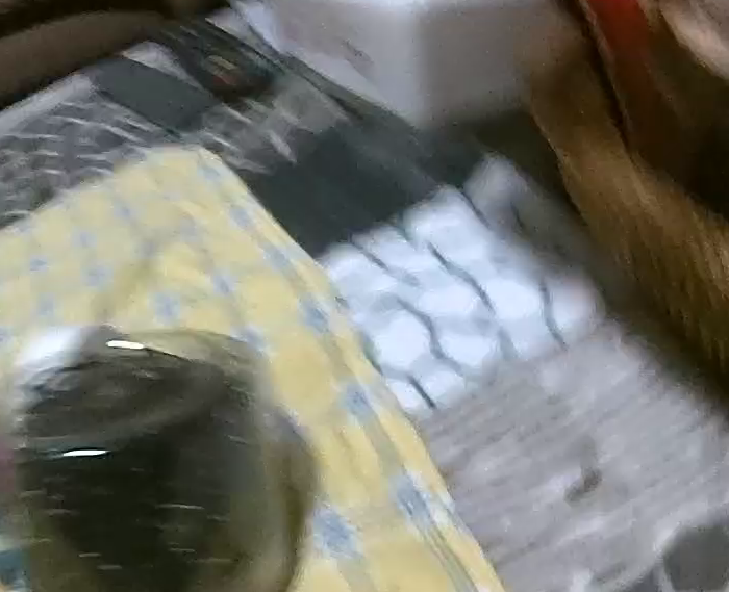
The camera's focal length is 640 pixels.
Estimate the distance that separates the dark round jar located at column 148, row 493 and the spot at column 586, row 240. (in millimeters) 212 mm
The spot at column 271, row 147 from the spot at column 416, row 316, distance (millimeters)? 155 mm
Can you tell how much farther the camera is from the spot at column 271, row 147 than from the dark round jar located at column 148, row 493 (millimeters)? 214 mm
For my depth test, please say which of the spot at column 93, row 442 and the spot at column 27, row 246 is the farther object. The spot at column 27, row 246
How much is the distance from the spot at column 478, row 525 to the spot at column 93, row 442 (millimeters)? 119 mm
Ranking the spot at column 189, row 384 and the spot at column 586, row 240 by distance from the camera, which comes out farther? The spot at column 586, row 240
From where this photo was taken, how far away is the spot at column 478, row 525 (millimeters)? 190 mm
